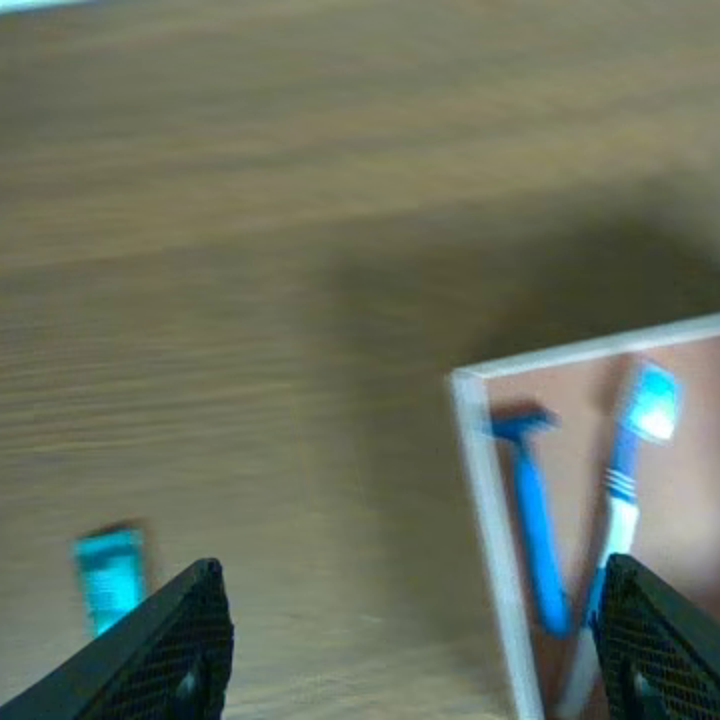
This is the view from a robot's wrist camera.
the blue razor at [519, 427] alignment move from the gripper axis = 2.1 inches to the right, 4.4 inches down
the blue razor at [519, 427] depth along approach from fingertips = 8.9 inches
